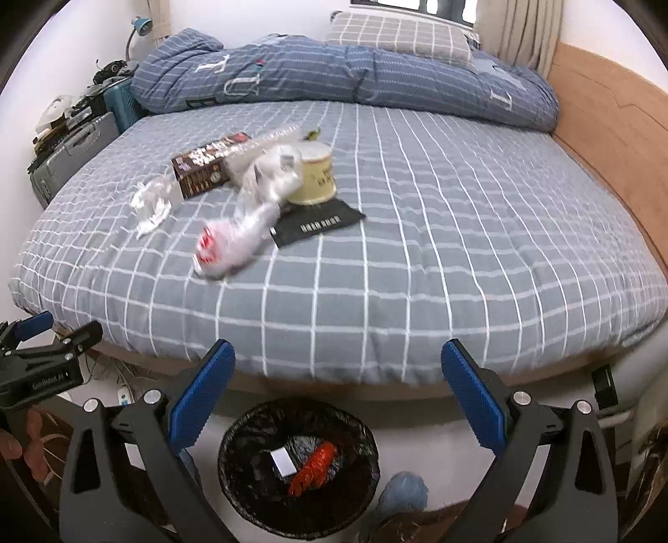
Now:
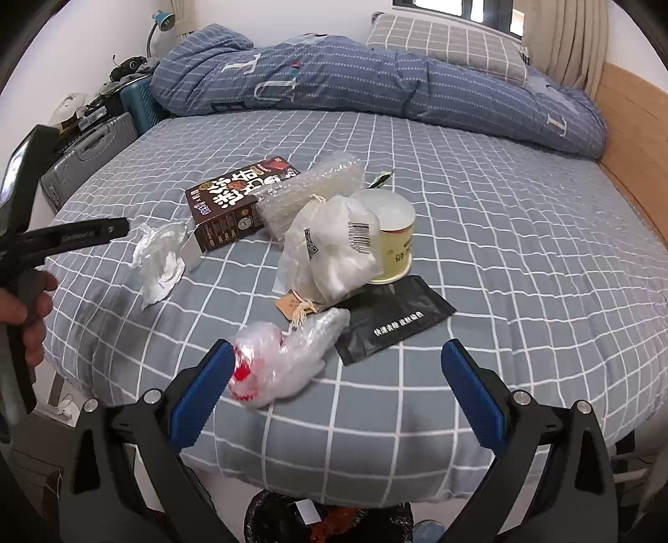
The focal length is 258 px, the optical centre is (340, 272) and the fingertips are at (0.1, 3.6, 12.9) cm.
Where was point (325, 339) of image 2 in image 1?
[263, 222]
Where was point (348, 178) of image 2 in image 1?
[289, 139]
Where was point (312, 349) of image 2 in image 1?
[253, 228]
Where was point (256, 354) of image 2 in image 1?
[216, 229]
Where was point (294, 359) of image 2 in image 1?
[241, 233]
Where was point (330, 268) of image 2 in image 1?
[269, 186]
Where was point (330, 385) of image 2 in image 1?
[267, 260]
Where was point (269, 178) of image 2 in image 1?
[234, 146]
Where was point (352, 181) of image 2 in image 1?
[291, 139]
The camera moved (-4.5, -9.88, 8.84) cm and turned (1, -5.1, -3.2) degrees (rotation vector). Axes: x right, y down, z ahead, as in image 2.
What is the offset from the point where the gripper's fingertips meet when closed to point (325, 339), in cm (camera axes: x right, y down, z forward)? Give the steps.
Match in image 1: (263, 222)
Lens distortion: small
With the camera's turn undone = (263, 222) rotated by (-1, 5.1, 3.2) degrees = (290, 224)
Parallax in y = 224 - 339 = -115 px
Pixels from centre = 224 - 272 = -48 px
Depth = (focal length · move down - pixels from centre · move ahead) / parallax = (258 · (-9.88) - (-48) · 8.84) / (-115) = (-2549.04 - (-424.32)) / (-115) = -2124.72 / (-115) = 18.5 cm
Right of the camera = (x - centre x) · depth / focal length = (325 - 340) · 18.5 / 258 = -1.1 cm
Down from the camera = (y - centre y) · depth / focal length = (339 - 272) · 18.5 / 258 = 4.8 cm
From the fingertips = (right, down, depth) - fingertips = (-1.1, 4.8, 18.5) - (0.1, 3.6, 12.9) = (-1.2, 1.2, 5.6) cm
Between the fingers? no
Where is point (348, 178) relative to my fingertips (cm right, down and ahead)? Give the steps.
Match in image 1: (289, 139)
Lens distortion: too large to triangulate
Depth by eye ≈ 28.6 cm
Right of the camera ≈ 1.0 cm
Down from the camera ≈ -10.9 cm
From the fingertips = (right, down, depth) - fingertips = (1.0, -10.9, 28.6) - (0.1, 3.6, 12.9) = (0.9, -14.5, 15.7) cm
Between the fingers? no
